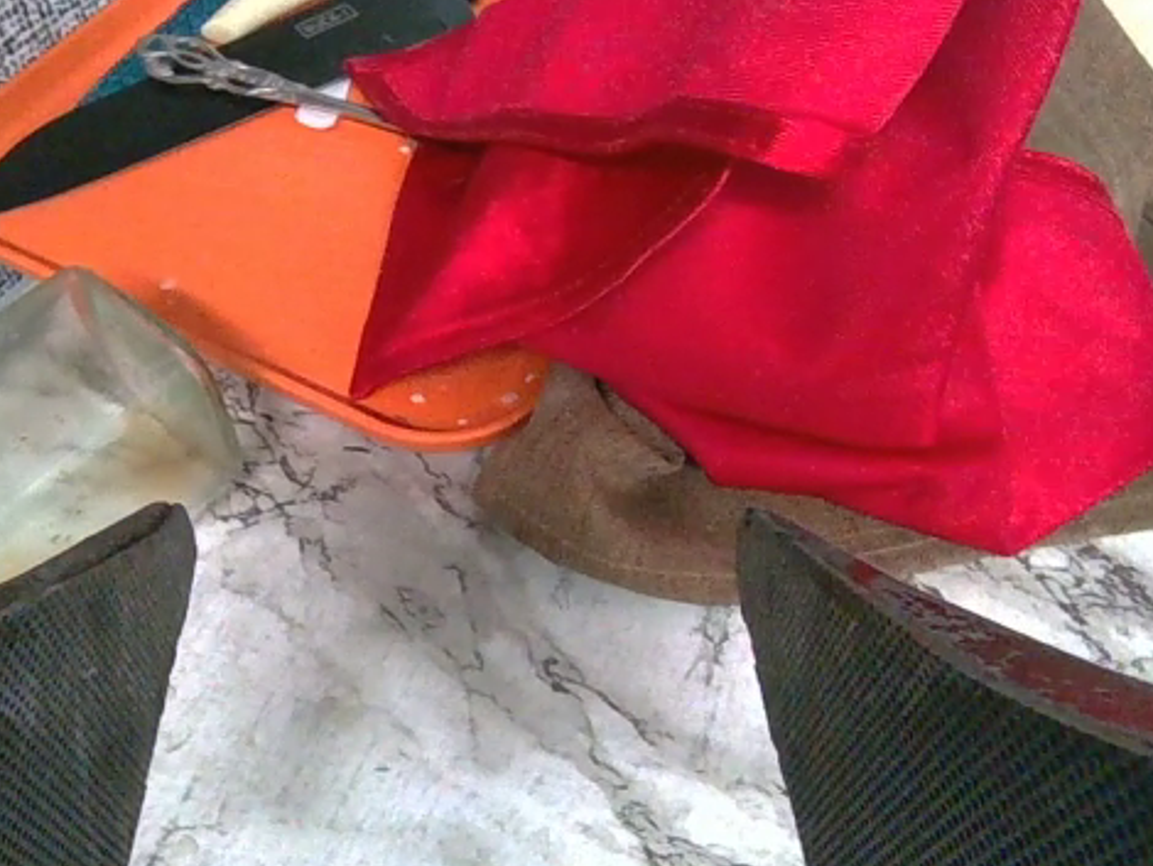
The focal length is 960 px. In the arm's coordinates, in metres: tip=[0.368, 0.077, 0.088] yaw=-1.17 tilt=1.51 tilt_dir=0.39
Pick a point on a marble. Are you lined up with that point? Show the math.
Marble: pixel (462, 769)
Going straight down, the gripper lands at: (433, 711)
Error right in the picture ≈ 0.006 m
Error up in the picture ≈ -0.013 m
Picture right, in the arm's axes = (cos(yaw), sin(yaw)) = (cos(-1.17), sin(-1.17)) = (0.390, -0.921)
Picture up, in the arm's axes = (-sin(yaw), cos(yaw)) = (0.921, 0.390)
Move = error right × picture right + error up × picture up = 0.006 × (0.390, -0.921) + (-0.013) × (0.921, 0.390) = (-0.010, -0.011) m
Goal = tip + move = (0.368, 0.077) + (-0.010, -0.011) = (0.358, 0.066) m
Distance to move = √((-0.010)² + (-0.011)²) = 0.015 m
Lined up (within 0.02 m)? 0.015 < 0.02, so yes
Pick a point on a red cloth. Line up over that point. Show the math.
Red cloth: pixel (724, 172)
Going straight down, the gripper lands at: (433, 711)
Error right in the picture ≈ 0.051 m
Error up in the picture ≈ 0.060 m
Picture right, in the arm's axes = (cos(yaw), sin(yaw)) = (cos(-1.17), sin(-1.17)) = (0.390, -0.921)
Picture up, in the arm's axes = (-sin(yaw), cos(yaw)) = (0.921, 0.390)
Move = error right × picture right + error up × picture up = 0.051 × (0.390, -0.921) + 0.060 × (0.921, 0.390) = (0.075, -0.024) m
Goal = tip + move = (0.368, 0.077) + (0.075, -0.024) = (0.443, 0.053) m
Distance to move = √(0.075² + (-0.024)²) = 0.079 m
Lined up already (within 0.02 m)? 0.079 ≥ 0.02, so no
